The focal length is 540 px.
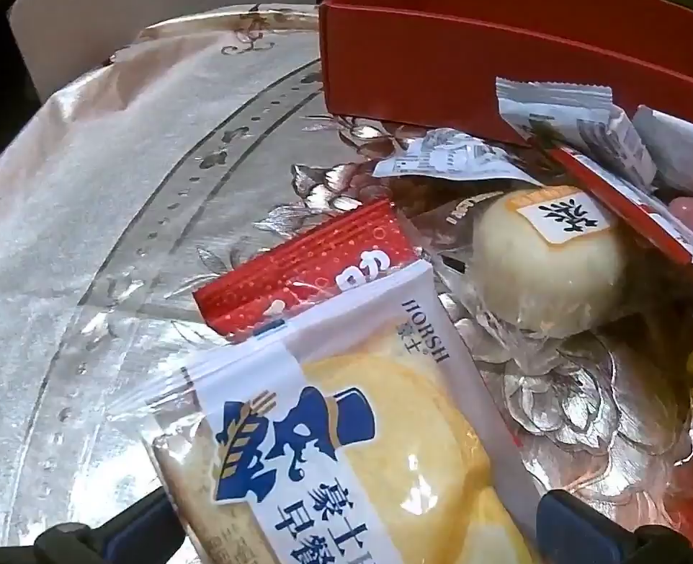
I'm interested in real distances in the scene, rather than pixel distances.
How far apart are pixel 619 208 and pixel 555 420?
3.10 inches

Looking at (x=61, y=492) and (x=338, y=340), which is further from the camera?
(x=61, y=492)

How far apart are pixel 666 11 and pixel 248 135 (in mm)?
335

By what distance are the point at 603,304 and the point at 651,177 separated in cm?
9.1

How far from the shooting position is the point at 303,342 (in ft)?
0.46

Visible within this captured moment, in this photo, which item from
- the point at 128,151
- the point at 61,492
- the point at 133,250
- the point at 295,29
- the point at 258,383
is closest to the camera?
the point at 258,383

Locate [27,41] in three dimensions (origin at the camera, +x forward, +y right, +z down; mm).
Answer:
(282, -206, -166)

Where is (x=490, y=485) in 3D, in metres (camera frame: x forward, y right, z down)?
(0.130, 0.038, 0.053)

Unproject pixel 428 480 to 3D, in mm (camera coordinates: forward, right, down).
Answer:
(125, 20, 49)

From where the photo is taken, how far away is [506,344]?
193 mm

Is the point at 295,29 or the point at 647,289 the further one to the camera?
the point at 295,29

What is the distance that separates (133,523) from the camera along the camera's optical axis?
105 mm

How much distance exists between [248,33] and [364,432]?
0.36 metres

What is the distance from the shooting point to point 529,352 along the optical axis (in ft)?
0.62

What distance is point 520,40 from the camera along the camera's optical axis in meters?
0.24

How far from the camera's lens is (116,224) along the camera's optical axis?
0.818 feet

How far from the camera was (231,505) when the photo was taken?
120mm

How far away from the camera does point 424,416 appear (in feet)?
0.44

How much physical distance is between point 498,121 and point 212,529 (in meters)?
0.24

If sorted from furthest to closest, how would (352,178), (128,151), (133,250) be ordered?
1. (128,151)
2. (352,178)
3. (133,250)

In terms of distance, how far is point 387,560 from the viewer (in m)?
0.12

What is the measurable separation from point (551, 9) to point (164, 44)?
29.4 cm
